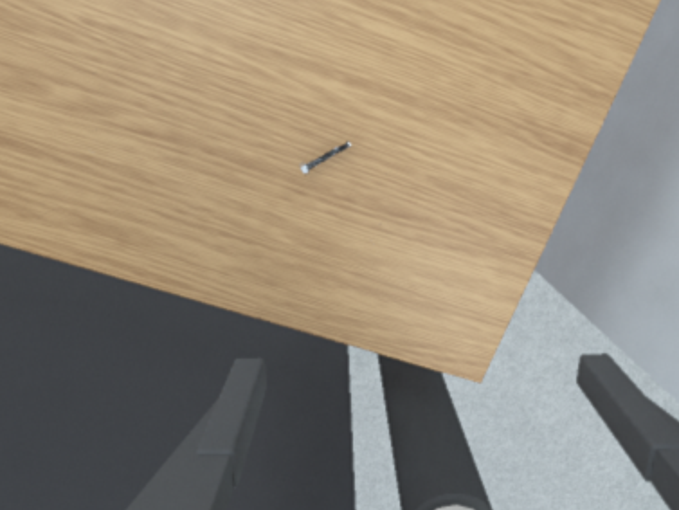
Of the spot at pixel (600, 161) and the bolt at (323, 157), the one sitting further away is the spot at pixel (600, 161).
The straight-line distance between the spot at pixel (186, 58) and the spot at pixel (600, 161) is 0.819 m.
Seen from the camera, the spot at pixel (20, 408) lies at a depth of 0.721 m.
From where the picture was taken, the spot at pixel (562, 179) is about 0.386 m away.
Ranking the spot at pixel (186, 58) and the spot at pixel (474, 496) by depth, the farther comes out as the spot at pixel (474, 496).
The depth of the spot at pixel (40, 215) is 0.394 m.
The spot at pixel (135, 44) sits 0.352 m from the camera.
